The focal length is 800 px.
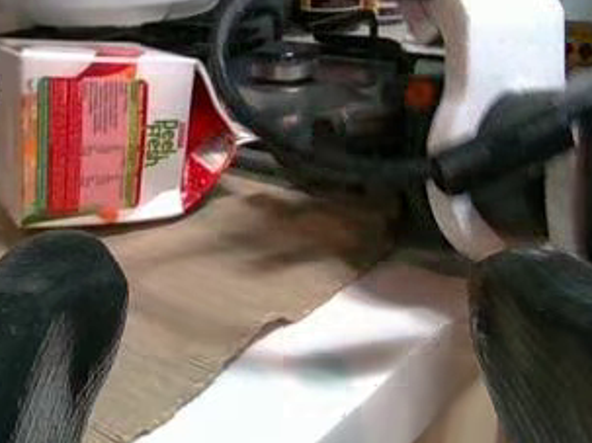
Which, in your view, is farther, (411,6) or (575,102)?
(411,6)

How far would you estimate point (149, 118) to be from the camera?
0.32 m

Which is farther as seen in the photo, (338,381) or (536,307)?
(338,381)

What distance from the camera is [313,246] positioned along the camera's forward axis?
30.7 centimetres

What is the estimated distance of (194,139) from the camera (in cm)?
33.5

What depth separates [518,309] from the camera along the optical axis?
9.1 cm

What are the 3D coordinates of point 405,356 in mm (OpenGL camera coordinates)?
(33, -42, -251)

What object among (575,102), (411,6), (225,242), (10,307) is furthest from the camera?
(225,242)

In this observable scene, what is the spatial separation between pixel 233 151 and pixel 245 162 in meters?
0.04

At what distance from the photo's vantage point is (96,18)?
580mm

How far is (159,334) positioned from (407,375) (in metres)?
0.08

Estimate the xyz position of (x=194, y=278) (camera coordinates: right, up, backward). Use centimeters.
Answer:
(-3.7, -2.1, -28.4)

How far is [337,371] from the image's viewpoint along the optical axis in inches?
9.46

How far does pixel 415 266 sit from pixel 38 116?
15.2 cm

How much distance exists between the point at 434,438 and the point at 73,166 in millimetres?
176

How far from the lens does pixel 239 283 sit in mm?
281

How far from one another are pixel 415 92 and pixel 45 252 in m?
0.20

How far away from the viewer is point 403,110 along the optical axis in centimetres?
28.7

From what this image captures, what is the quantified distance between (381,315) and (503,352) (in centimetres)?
17.0

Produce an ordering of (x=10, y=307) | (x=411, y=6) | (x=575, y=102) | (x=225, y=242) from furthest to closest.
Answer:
1. (x=225, y=242)
2. (x=411, y=6)
3. (x=575, y=102)
4. (x=10, y=307)

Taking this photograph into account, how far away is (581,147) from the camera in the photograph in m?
0.21

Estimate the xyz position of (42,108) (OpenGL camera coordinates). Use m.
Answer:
(-0.096, 0.043, -0.293)

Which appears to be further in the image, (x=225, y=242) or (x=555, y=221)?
(x=225, y=242)
